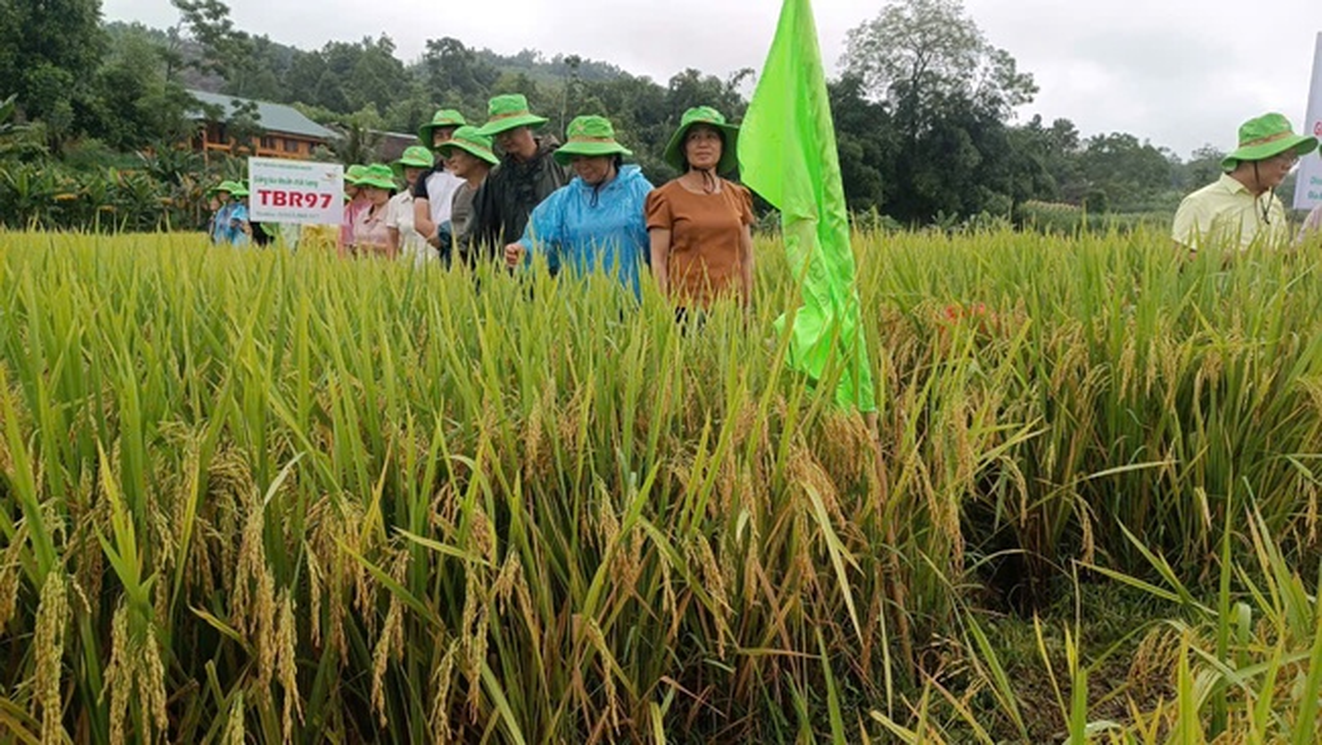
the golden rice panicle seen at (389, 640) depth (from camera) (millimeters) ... 1851
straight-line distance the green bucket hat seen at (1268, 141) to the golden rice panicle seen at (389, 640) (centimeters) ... 327
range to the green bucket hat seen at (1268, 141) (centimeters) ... 379
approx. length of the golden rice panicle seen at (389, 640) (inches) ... 11
